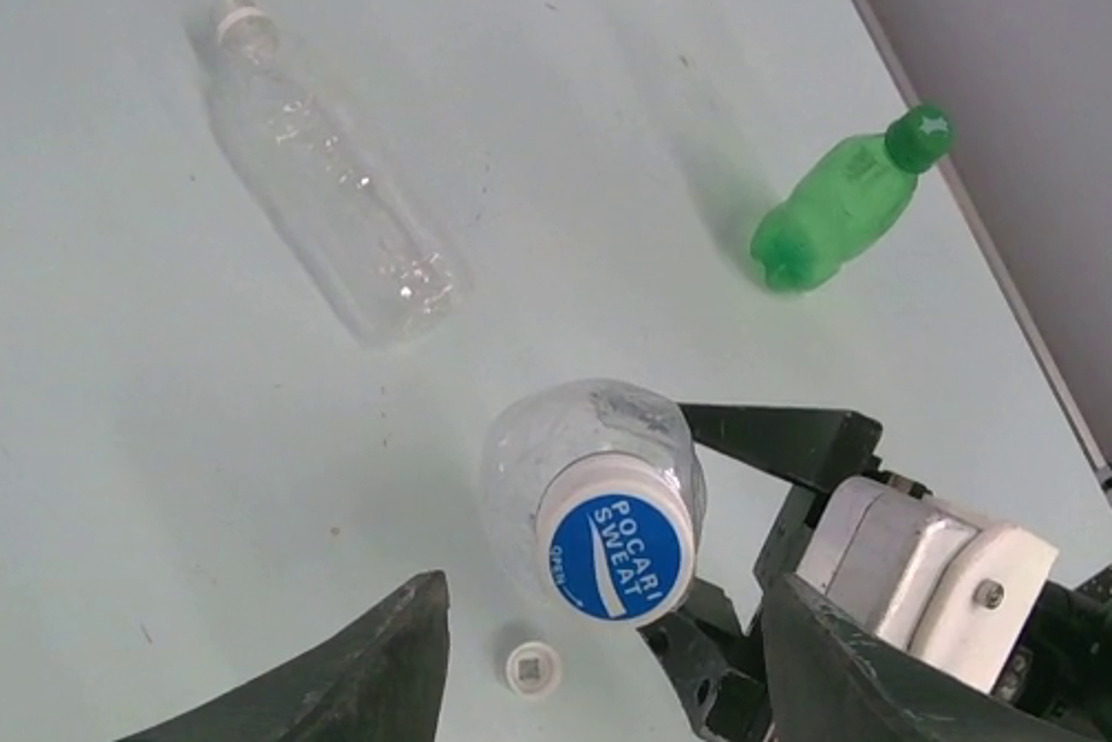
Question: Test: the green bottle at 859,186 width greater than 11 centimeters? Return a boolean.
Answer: False

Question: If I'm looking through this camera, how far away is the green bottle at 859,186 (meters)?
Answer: Around 0.496 meters.

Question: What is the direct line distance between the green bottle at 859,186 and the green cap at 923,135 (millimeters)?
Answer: Around 50 millimeters.

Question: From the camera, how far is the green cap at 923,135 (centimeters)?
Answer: Around 45.3 centimeters.

